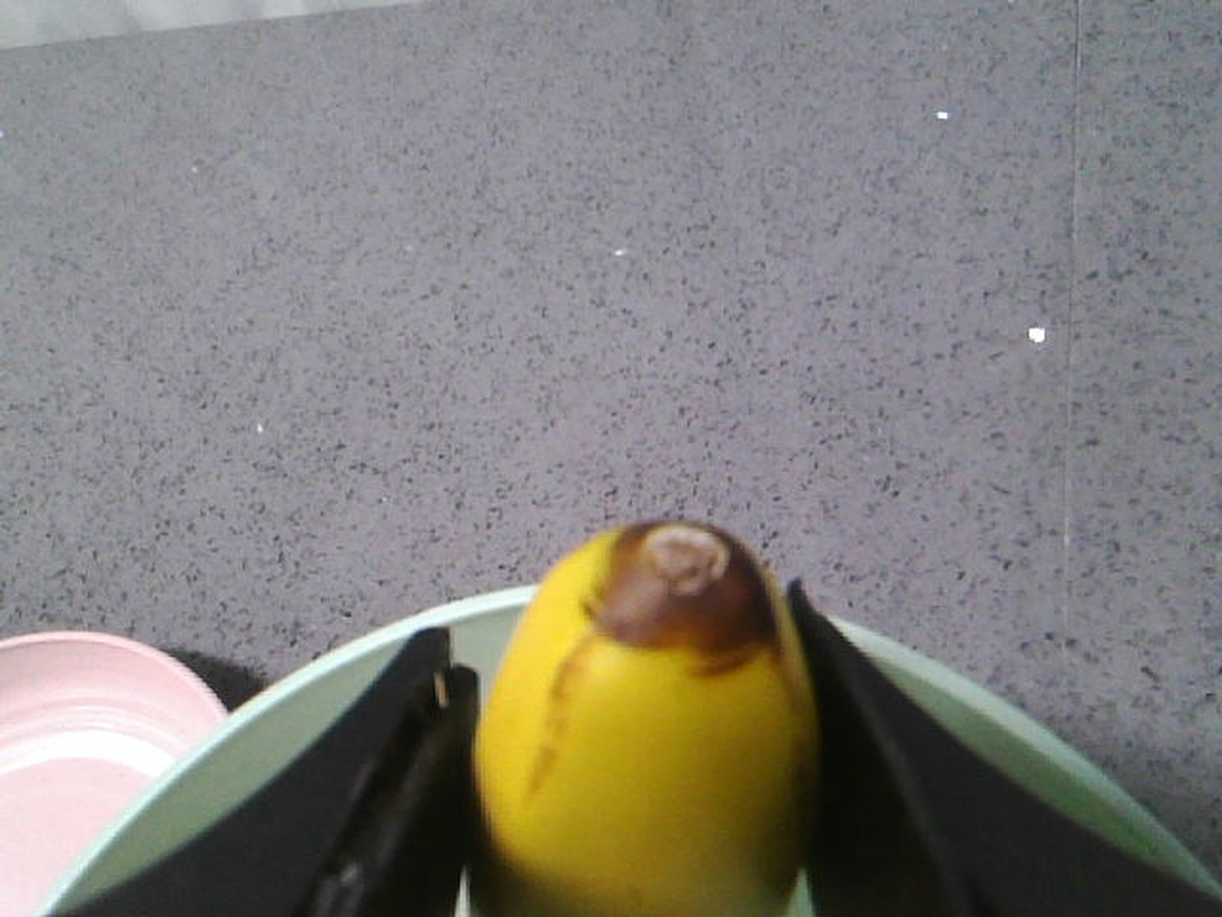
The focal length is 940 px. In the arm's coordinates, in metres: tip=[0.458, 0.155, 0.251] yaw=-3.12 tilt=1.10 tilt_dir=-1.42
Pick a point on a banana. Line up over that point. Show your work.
Banana: at (646, 736)
Spot straight below the gripper: (629, 694)
Error right in the picture ≈ 0.009 m
Error up in the picture ≈ -0.019 m
Picture right, in the arm's axes = (cos(yaw), sin(yaw)) = (cos(-3.12), sin(-3.12)) = (-1.000, -0.022)
Picture up, in the arm's axes = (-sin(yaw), cos(yaw)) = (0.022, -1.000)
Move = error right · picture right + error up · picture up = 0.009 · (-1.000, -0.022) + (-0.019) · (0.022, -1.000) = (-0.009, 0.019) m
New position = tip + move = (0.458, 0.155) + (-0.009, 0.019) = (0.449, 0.174) m
Distance to move = √((-0.009)² + 0.019²) = 0.021 m
Lined up before moving (within 0.02 m)? 0.021 ≥ 0.02, so no
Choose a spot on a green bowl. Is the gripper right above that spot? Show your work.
Green bowl: at (264, 734)
Spot straight below the gripper: (629, 694)
Error right in the picture ≈ -0.075 m
Error up in the picture ≈ 0.019 m (as if seen from straight overhead; perspective puts the point's pixel below the landing spot)
Picture right, in the arm's axes = (cos(yaw), sin(yaw)) = (cos(-3.12), sin(-3.12)) = (-1.000, -0.022)
Picture up, in the arm's axes = (-sin(yaw), cos(yaw)) = (0.022, -1.000)
Move = error right · picture right + error up · picture up = -0.075 · (-1.000, -0.022) + 0.019 · (0.022, -1.000) = (0.075, -0.017) m
New position = tip + move = (0.458, 0.155) + (0.075, -0.017) = (0.533, 0.138) m
Distance to move = √(0.075² + (-0.017)²) = 0.077 m
Lined up (within 0.02 m)? 0.077 ≥ 0.02, so no
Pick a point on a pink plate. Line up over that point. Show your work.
Pink plate: at (100, 711)
Spot straight below the gripper: (629, 694)
Error right in the picture ≈ -0.187 m
Error up in the picture ≈ 0.071 m
Picture right, in the arm's axes = (cos(yaw), sin(yaw)) = (cos(-3.12), sin(-3.12)) = (-1.000, -0.022)
Picture up, in the arm's axes = (-sin(yaw), cos(yaw)) = (0.022, -1.000)
Move = error right · picture right + error up · picture up = -0.187 · (-1.000, -0.022) + 0.071 · (0.022, -1.000) = (0.189, -0.067) m
New position = tip + move = (0.458, 0.155) + (0.189, -0.067) = (0.647, 0.088) m
Distance to move = √(0.189² + (-0.067)²) = 0.201 m
Lined up before moving (within 0.02 m)? 0.201 ≥ 0.02, so no
